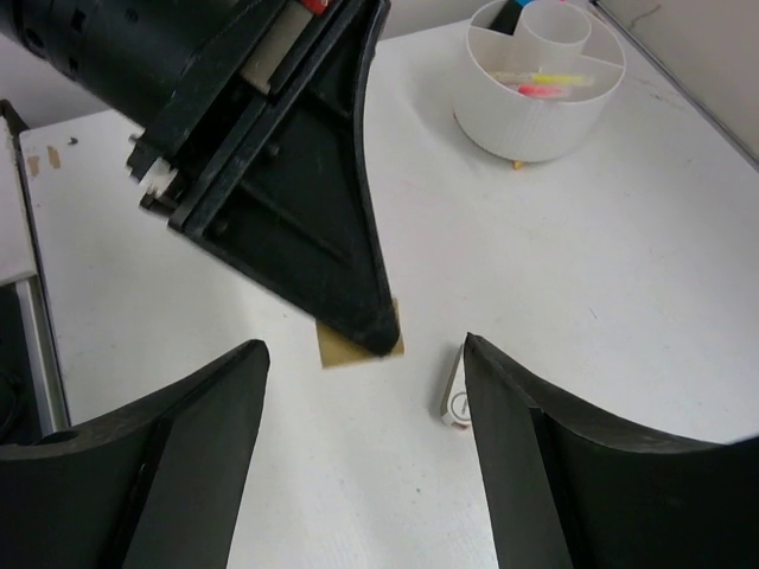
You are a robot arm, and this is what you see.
the pink pen left-right offset from the fingertips	14 cm to the right
fingers to the pink pen forward along the gripper's axis	30 cm
